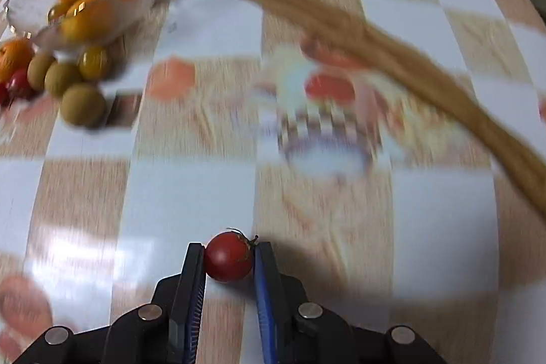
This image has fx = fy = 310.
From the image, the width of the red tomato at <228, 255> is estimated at 0.7 inches.
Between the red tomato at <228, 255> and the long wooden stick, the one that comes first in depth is the red tomato.
